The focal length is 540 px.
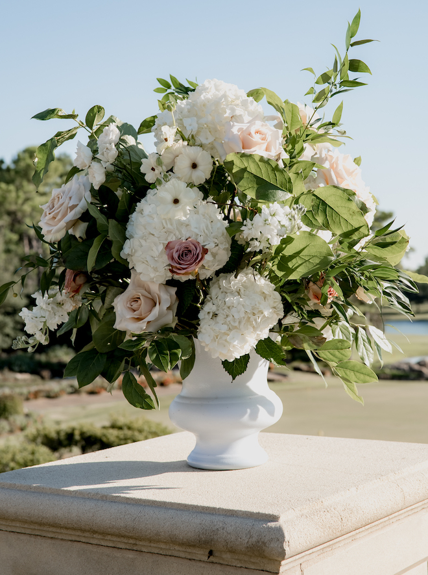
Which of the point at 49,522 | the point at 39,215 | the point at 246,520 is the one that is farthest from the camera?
the point at 39,215

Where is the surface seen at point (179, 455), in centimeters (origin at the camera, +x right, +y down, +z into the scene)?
(-10, 50, 162)

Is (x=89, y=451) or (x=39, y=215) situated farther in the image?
(x=39, y=215)

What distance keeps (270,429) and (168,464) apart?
6.74 meters

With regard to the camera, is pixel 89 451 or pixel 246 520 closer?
pixel 246 520

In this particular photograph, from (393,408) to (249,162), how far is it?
10.6m

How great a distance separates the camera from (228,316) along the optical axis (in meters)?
1.11

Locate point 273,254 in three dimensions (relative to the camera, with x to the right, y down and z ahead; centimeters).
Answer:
(13, -7, 114)

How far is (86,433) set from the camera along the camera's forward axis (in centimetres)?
522

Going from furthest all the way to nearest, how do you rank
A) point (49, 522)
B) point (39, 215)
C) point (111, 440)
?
1. point (39, 215)
2. point (111, 440)
3. point (49, 522)

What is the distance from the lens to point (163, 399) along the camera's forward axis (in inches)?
467

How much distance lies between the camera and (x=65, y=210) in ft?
4.00

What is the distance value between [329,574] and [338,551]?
5cm

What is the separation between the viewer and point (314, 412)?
10.6 m

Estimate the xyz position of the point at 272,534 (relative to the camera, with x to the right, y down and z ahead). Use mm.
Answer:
(98, 415, 910)

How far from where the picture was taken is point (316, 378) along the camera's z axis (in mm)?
15016

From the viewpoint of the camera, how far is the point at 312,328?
1.19m

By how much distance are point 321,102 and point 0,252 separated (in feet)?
58.4

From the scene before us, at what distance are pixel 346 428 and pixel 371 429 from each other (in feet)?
1.53

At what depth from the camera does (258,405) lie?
135 centimetres

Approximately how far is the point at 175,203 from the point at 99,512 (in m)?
0.66

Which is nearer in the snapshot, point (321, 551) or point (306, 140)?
point (321, 551)

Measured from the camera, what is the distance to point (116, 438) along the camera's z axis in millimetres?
5027
